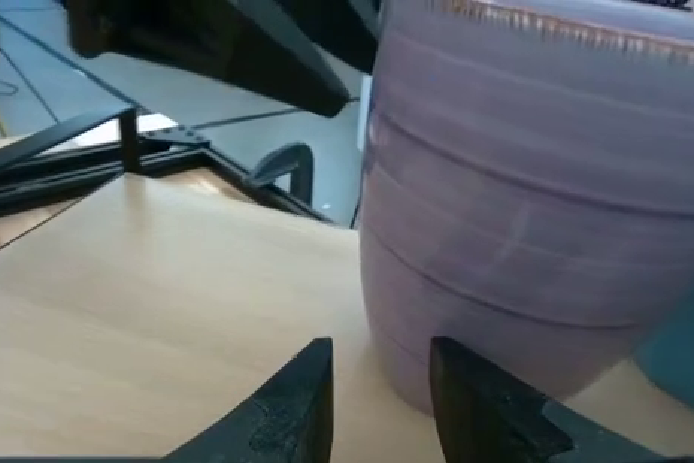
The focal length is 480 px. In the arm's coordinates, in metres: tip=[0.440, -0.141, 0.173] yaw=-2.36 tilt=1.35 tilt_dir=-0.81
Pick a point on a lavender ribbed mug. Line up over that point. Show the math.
Lavender ribbed mug: at (591, 126)
Going straight down, the gripper lands at: (368, 450)
Gap right in the picture ≈ 0.024 m
Gap up in the picture ≈ -0.006 m (measured in the arm's xy plane; from this camera angle, the point appears above the landing spot)
Picture right, in the arm's axes = (cos(yaw), sin(yaw)) = (cos(-2.36), sin(-2.36)) = (-0.710, -0.704)
Picture up, in the arm's axes = (-sin(yaw), cos(yaw)) = (0.704, -0.710)
Move = gap right · picture right + gap up · picture up = 0.024 · (-0.710, -0.704) + (-0.006) · (0.704, -0.710) = (-0.021, -0.013) m
Target = tip + move = (0.440, -0.141) + (-0.021, -0.013) = (0.419, -0.154) m
Length of the move = √((-0.021)² + (-0.013)²) = 0.025 m
Lined up before the move (within 0.02 m)? 0.025 ≥ 0.02, so no
